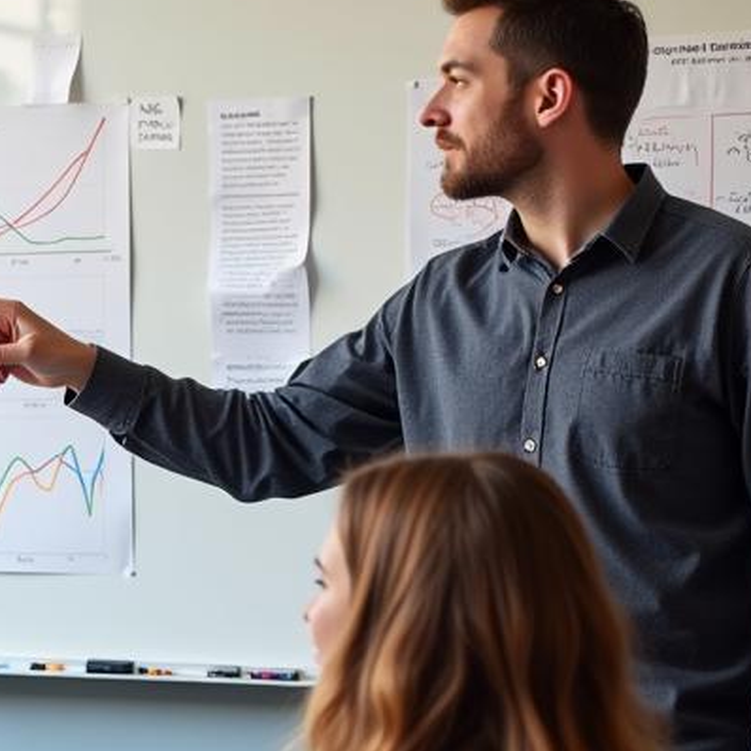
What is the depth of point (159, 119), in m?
4.18
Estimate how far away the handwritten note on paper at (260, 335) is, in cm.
410.9
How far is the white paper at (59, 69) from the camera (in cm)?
425.0
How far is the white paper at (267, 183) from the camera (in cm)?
410.2
